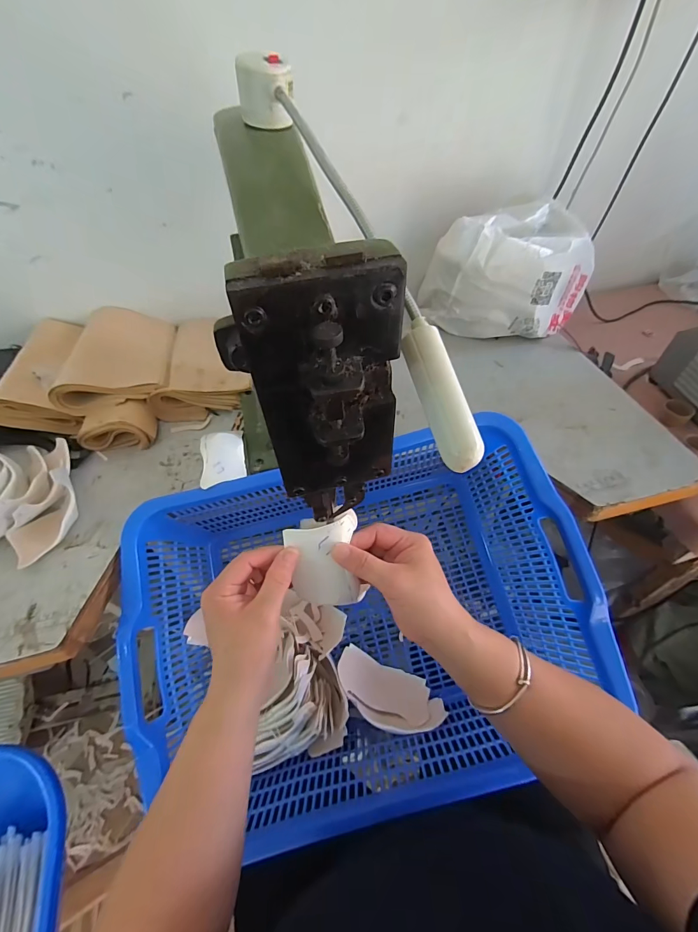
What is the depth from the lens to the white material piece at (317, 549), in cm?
32.5
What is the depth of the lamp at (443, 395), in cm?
20.5
